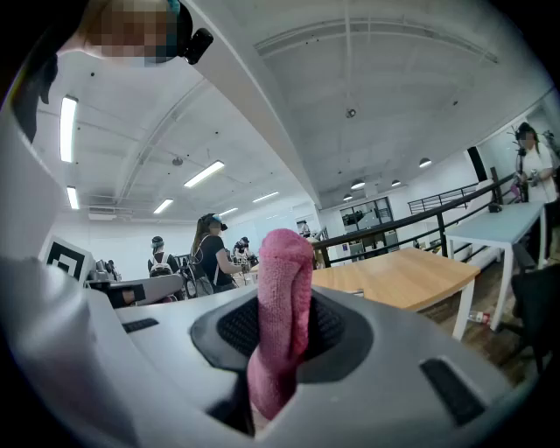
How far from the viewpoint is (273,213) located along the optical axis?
634.7 centimetres

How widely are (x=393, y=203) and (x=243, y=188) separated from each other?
7.371 metres

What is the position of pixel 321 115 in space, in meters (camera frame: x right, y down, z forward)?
(0.830, -2.271, 2.462)

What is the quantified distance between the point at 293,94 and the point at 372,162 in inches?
182.50

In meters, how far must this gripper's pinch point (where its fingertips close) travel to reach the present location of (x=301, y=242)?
0.043

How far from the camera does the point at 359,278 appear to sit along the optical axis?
80.6 centimetres

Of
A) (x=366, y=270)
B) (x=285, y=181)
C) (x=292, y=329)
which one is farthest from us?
(x=285, y=181)

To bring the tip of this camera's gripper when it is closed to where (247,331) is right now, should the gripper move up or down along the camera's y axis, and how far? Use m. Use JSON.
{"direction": "down", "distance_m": 0.021}

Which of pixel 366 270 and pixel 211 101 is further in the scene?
pixel 211 101

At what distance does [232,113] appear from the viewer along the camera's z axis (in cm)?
212.3

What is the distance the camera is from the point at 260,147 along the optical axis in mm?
3428

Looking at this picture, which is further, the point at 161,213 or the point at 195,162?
the point at 161,213

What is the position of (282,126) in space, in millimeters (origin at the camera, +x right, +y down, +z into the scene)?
(-22, -896, 1160)

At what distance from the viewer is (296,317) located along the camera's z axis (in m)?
0.075

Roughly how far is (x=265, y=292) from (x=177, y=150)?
3.816m

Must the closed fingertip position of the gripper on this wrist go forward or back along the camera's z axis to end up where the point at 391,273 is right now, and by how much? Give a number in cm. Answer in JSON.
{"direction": "forward", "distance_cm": 59.0}

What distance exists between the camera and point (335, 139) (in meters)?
3.363

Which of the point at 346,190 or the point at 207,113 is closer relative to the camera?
the point at 207,113

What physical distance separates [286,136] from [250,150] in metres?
2.516

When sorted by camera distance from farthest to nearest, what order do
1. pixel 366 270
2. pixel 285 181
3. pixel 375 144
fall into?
pixel 285 181
pixel 375 144
pixel 366 270

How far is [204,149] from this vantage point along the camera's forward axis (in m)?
2.772

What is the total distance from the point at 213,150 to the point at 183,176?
4.812 feet

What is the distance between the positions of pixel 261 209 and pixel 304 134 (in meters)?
4.222

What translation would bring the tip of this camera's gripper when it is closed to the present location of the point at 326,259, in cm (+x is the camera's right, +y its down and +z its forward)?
(45.8, 40.4, 122.0)

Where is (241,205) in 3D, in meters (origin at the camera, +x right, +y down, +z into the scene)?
(-2.185, -0.573, 6.432)

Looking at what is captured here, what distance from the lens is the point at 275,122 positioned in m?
1.077

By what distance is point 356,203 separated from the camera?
6.140 meters
